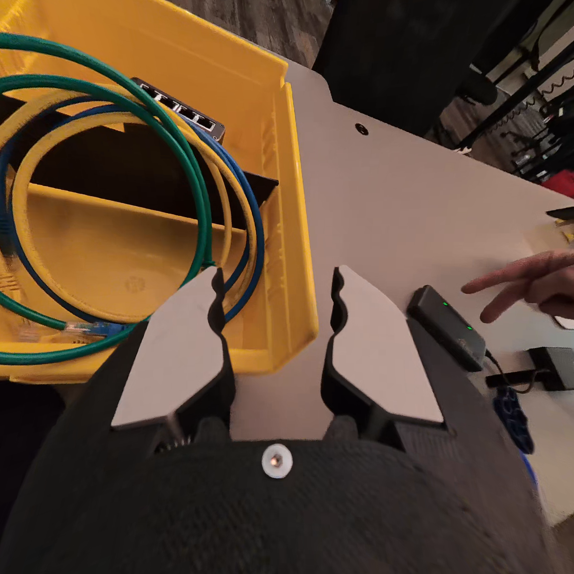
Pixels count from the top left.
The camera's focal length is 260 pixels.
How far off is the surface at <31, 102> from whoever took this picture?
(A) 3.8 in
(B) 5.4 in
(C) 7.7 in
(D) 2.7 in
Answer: B
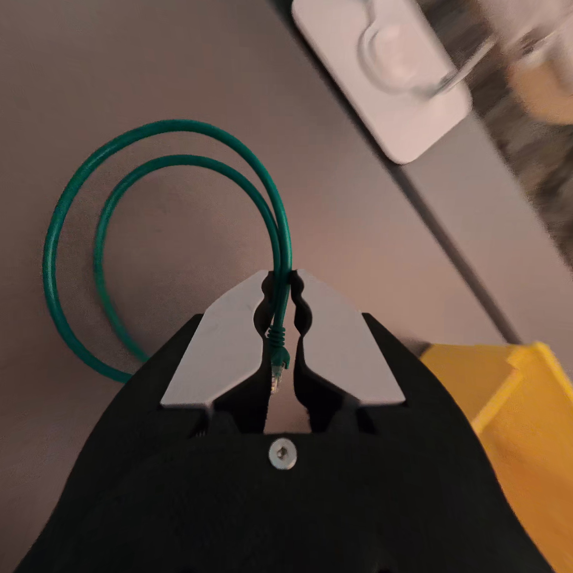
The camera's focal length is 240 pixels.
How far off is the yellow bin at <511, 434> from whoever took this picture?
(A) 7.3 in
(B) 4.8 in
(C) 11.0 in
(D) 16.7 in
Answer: C
